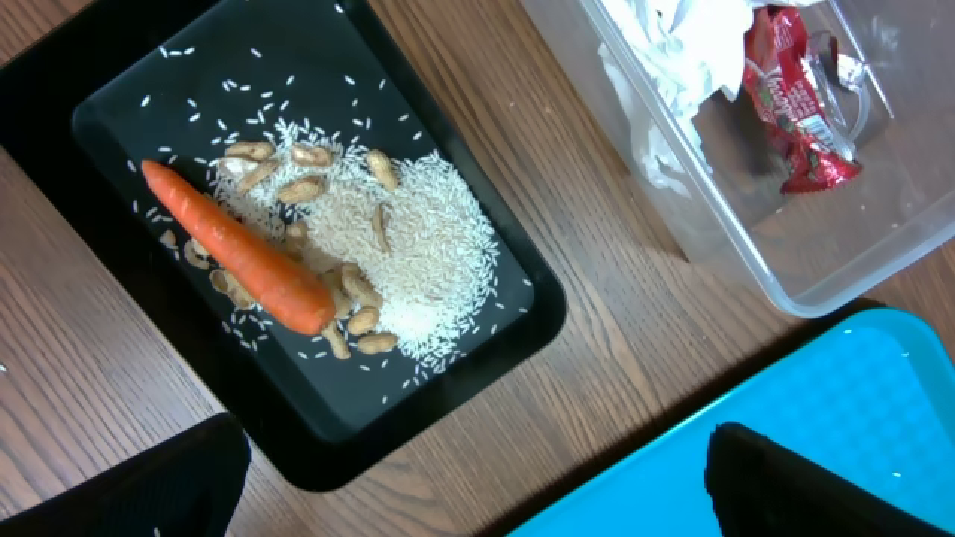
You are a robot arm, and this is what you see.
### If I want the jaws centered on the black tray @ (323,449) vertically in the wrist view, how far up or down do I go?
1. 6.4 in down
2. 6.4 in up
1

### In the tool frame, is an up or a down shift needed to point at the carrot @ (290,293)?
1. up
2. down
2

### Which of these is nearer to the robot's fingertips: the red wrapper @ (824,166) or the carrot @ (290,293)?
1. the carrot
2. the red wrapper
1

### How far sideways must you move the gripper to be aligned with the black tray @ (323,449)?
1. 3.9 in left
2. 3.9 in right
1

